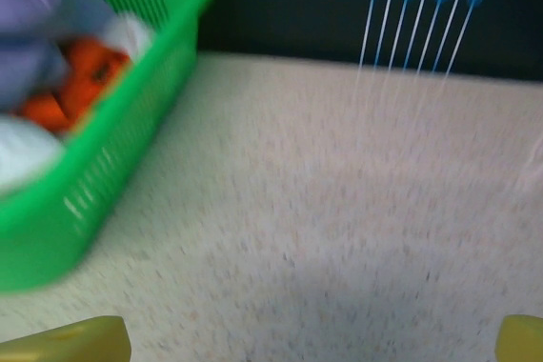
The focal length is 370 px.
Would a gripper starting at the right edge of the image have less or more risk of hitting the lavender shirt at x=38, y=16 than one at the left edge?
less
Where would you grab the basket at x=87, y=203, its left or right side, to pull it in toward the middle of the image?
right
